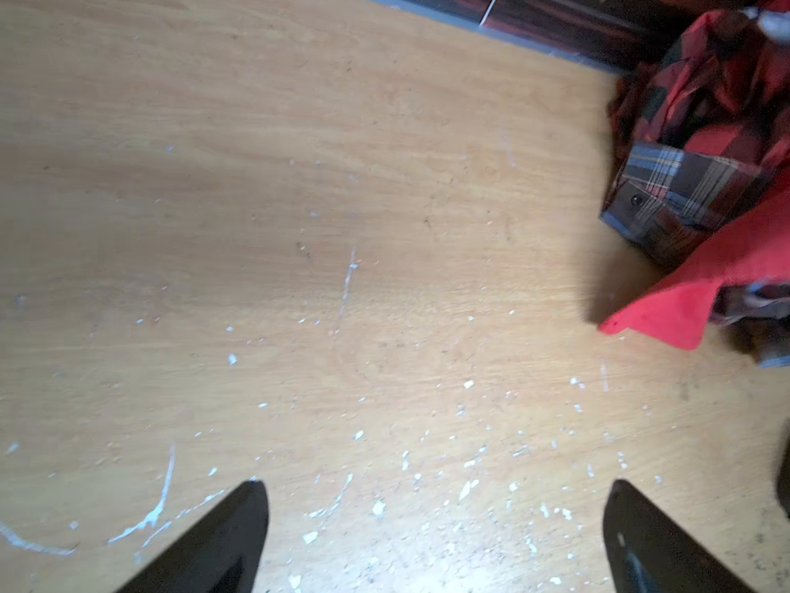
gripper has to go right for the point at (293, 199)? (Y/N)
N.
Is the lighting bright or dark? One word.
Bright
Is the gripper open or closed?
Open, with fingers wide apart
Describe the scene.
A worn, light wooden surface with many pale chips and scratches fills most of the view. Crumpled plaid and red fabric lies at the upper right, near a dark strip along the top edge. Two dark gripper fingertips show at the bottom.
